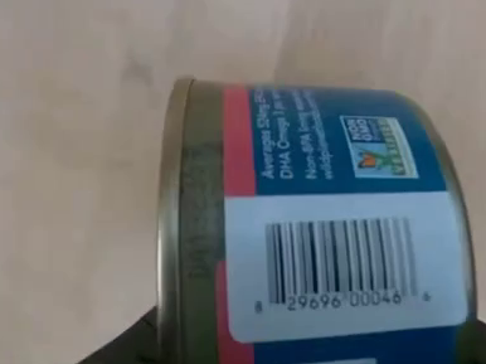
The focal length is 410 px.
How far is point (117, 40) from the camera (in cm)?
12.8
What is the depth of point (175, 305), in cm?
5.9
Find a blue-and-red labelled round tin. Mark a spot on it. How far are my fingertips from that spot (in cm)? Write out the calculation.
Where the fingertips would meet: pixel (296, 287), depth ≈ 10.9 cm
Blue-and-red labelled round tin: pixel (317, 301), depth ≈ 5.9 cm
Ahead = object depth - fingertip depth = 5.9 - 10.9 = -5.0 cm
Right of the fingertips ≈ -0.2 cm
Down from the fingertips ≈ -0.6 cm
Distance = √(ahead² + right² + down²) = √((-5.0)² + (-0.2)² + (-0.6)²) = 5.0 cm
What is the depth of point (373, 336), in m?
0.060
